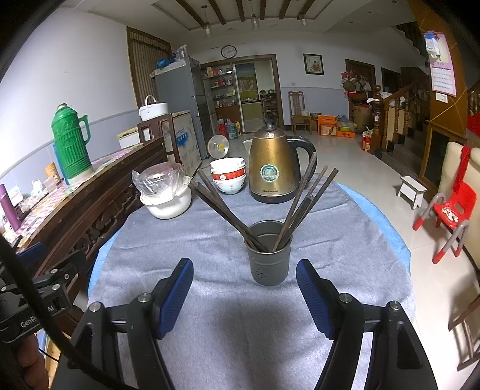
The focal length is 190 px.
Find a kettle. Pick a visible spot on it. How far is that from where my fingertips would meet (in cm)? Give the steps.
Where the fingertips would meet: at (244, 262), depth ≈ 12.9 cm
Kettle: at (274, 167), depth ≈ 49.7 cm
Forward = object depth − fingertip depth = 49.7 − 12.9 = 36.8 cm
Right of the fingertips ≈ 8.6 cm
Down from the fingertips ≈ -15.8 cm
Total distance = √(forward² + right² + down²) = √(36.8² + 8.6² + (-15.8)²) = 41.0 cm
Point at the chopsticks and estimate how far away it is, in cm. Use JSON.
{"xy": [230, 216], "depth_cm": 27.1}
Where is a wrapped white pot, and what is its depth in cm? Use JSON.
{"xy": [166, 195], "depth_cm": 50.4}
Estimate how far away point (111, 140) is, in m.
1.509
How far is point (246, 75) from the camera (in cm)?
385.2
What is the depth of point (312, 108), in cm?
381.7
